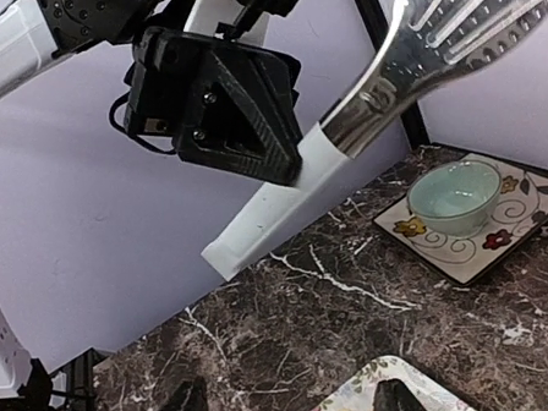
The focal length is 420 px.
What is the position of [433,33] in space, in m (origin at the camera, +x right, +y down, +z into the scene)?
(0.054, -0.058, 0.127)

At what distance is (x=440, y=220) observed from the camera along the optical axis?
0.436 m

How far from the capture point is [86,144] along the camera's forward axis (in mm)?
575

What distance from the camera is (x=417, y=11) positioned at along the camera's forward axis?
0.127m

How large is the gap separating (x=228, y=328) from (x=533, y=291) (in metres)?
0.390

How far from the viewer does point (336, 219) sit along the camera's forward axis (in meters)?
0.667

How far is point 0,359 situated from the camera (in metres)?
0.362

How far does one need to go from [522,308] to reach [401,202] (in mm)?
260

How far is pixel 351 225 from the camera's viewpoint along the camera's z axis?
635 mm

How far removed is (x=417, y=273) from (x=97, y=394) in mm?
484

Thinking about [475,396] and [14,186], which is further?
[14,186]

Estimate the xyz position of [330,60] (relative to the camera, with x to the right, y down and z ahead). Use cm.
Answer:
(9.7, -24.9, 68.9)

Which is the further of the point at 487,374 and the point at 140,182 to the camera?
the point at 140,182

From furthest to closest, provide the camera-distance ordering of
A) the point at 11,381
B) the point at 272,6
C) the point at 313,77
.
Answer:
1. the point at 313,77
2. the point at 11,381
3. the point at 272,6

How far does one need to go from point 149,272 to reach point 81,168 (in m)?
0.202

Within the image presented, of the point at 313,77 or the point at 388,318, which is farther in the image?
the point at 313,77

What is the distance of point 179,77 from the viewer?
0.691ft

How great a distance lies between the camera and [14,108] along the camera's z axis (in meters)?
0.518

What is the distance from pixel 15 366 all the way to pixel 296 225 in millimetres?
497

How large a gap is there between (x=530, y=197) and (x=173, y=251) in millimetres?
539

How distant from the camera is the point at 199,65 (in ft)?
0.674

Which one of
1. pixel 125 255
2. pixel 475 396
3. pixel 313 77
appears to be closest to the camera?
pixel 475 396

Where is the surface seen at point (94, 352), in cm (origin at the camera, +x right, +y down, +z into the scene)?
(-30.9, 25.5, 65.1)
